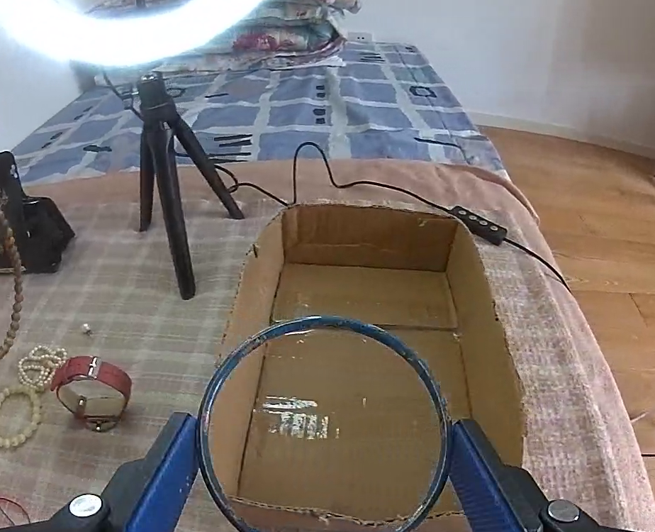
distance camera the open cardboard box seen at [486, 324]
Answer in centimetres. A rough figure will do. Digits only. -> 29
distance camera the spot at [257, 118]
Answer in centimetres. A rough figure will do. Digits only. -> 78
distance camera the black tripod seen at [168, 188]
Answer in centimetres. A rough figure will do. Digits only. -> 37
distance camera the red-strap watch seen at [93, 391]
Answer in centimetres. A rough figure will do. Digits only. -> 26
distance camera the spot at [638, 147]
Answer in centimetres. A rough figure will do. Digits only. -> 158
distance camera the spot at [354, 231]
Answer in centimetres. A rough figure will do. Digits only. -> 39
